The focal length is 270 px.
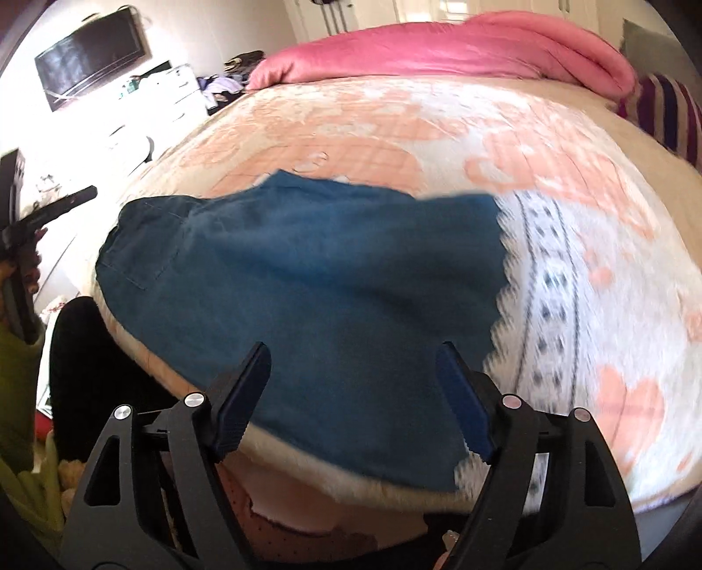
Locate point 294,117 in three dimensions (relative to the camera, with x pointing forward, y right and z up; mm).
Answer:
(478, -117, 336)

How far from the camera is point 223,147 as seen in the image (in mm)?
462

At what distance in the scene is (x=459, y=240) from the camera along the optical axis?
0.597ft

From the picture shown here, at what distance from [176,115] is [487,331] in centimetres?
186.7

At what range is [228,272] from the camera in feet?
0.718

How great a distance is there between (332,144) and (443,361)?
1.138 feet

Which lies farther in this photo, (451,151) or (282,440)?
(451,151)

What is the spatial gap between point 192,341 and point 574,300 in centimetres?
28.8

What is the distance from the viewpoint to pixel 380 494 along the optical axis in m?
0.114

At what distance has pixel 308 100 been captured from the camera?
54.8 centimetres

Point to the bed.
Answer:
(592, 219)

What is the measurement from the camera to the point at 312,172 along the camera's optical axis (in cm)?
31.3

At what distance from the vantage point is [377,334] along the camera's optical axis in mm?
158

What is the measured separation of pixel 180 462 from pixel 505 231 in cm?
22.0

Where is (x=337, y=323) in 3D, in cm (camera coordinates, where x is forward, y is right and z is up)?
(16.8, -0.9, -2.7)

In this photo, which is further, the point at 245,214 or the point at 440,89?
the point at 440,89

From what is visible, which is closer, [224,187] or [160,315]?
[160,315]

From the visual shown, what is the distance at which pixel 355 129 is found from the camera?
37.4 cm
